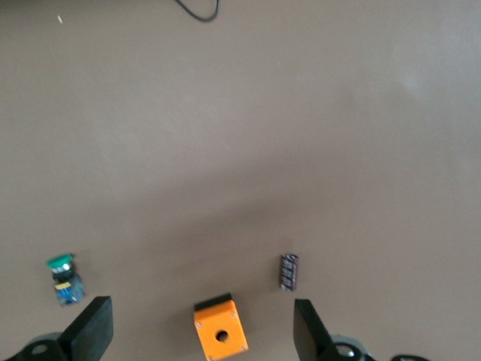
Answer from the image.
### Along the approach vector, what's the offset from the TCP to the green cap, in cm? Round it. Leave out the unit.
32

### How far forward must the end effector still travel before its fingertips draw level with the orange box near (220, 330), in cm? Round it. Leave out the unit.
34

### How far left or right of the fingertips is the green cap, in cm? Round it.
left by 26

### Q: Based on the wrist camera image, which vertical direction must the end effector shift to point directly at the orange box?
down

